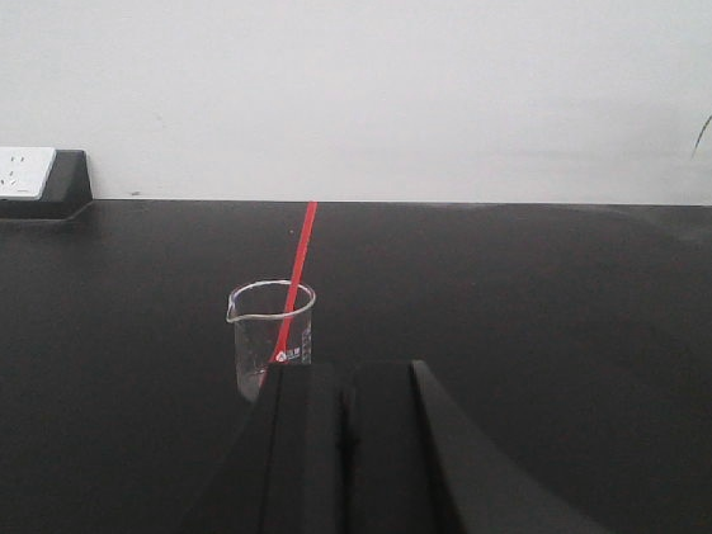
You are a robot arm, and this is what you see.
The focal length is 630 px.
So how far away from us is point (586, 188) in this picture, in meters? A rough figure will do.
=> 0.90 m.
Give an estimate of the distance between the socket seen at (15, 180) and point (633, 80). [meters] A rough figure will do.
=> 0.81 m.
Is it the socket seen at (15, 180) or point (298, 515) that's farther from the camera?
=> The socket seen at (15, 180).
